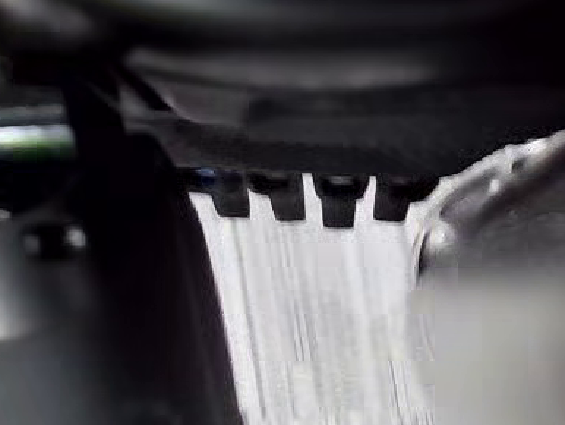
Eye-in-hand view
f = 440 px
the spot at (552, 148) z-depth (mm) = 96
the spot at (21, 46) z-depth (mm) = 52
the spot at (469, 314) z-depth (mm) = 120
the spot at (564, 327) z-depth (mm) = 81
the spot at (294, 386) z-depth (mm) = 551
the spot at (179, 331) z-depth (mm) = 58
